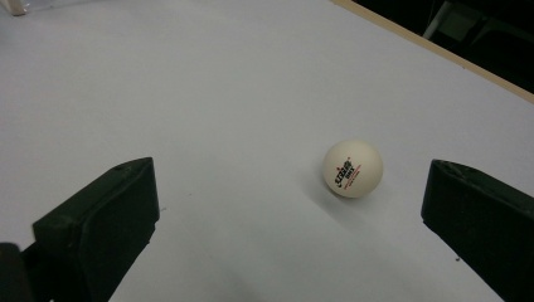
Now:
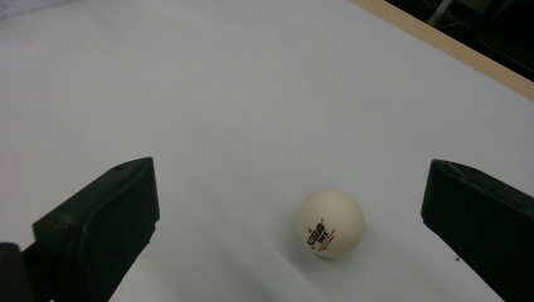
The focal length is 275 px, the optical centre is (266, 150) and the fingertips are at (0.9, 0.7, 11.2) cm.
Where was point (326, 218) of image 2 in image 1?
[352, 157]
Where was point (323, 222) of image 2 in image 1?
[349, 159]
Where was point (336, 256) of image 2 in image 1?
[358, 195]
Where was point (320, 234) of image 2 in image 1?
[347, 170]
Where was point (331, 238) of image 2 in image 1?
[357, 173]
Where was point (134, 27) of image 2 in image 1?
[164, 22]
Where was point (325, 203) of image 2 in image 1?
[350, 146]
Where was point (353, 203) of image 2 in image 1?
[374, 151]
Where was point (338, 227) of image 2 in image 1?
[362, 164]
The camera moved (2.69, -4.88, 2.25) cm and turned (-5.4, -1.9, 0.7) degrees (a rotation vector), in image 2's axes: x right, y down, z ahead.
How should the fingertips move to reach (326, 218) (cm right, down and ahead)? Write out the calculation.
In image 1: (352, 157)
Lens distortion: small
With the camera's turn undone = (352, 157) rotated by (5.4, 1.9, -0.7) degrees = (362, 130)
Shift in y = 130 - 218 = -88 px
Pixels from centre = 130 - 150 = -20 px
Depth = (focal length * move down - pixels from centre * move ahead) / shift = (275 * (-4.88) - (-20) * 2.25) / (-88) = (-1342 - (-45)) / (-88) = -1297 / (-88) = 14.7 cm
Right of the camera = (x - centre x) * depth / focal length = (326 - 266) * 14.7 / 275 = 3.2 cm
Down from the camera = (y - centre y) * depth / focal length = (218 - 150) * 14.7 / 275 = 3.6 cm
From the fingertips = (right, down, depth) - fingertips = (3.2, 3.6, 14.7) - (0.9, 0.7, 11.2) = (2.3, 2.9, 3.5) cm
Would the fingertips close on that exact spot? no
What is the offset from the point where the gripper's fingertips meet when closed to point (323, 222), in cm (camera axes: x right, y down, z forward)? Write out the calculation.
In image 1: (349, 159)
Lens distortion: small
With the camera's turn undone = (349, 159) rotated by (5.4, 1.9, -0.7) degrees = (359, 132)
Shift in y = 132 - 222 = -90 px
Pixels from centre = 132 - 150 = -18 px
Depth = (focal length * move down - pixels from centre * move ahead) / shift = (275 * (-4.88) - (-18) * 2.25) / (-90) = (-1342 - (-40.5)) / (-90) = -1301.5 / (-90) = 14.5 cm
Right of the camera = (x - centre x) * depth / focal length = (323 - 266) * 14.5 / 275 = 3.0 cm
Down from the camera = (y - centre y) * depth / focal length = (222 - 150) * 14.5 / 275 = 3.8 cm
From the fingertips = (right, down, depth) - fingertips = (3.0, 3.8, 14.5) - (0.9, 0.7, 11.2) = (2.1, 3.1, 3.3) cm
Would the fingertips close on that exact spot? no
